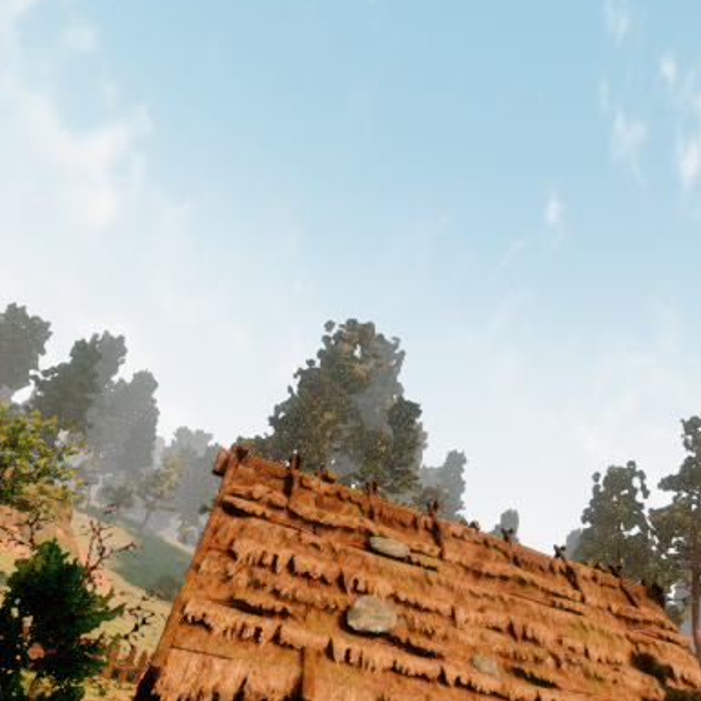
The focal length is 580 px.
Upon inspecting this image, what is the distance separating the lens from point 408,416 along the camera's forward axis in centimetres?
7055

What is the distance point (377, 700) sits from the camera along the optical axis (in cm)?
836

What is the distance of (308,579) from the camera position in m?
10.6

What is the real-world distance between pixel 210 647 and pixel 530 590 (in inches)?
313

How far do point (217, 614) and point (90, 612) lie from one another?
5483 millimetres

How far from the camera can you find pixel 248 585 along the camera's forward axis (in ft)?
32.4

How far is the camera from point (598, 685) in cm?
1041

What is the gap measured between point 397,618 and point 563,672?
3713 mm

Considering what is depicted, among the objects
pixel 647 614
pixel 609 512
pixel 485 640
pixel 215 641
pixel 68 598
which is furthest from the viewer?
pixel 609 512

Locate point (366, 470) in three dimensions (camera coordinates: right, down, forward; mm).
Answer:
(2125, 14510, 66671)

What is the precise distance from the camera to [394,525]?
13493 mm

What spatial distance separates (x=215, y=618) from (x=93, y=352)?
8359cm

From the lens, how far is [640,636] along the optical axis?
12351 millimetres

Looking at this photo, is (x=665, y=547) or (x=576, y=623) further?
(x=665, y=547)

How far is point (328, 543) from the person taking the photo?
11.9 meters

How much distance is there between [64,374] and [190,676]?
8619cm

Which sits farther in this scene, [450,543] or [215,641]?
[450,543]

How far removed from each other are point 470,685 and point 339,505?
17.2 feet

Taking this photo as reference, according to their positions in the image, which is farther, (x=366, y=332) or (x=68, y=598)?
(x=366, y=332)

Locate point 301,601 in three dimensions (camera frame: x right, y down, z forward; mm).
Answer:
(-849, 4501, 9927)

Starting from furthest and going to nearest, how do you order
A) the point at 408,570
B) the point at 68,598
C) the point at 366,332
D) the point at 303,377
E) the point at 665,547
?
the point at 366,332 → the point at 303,377 → the point at 665,547 → the point at 408,570 → the point at 68,598

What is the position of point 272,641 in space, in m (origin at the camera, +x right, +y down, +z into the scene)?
(-1.23, 4.68, 8.90)

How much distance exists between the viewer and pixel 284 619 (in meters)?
9.35
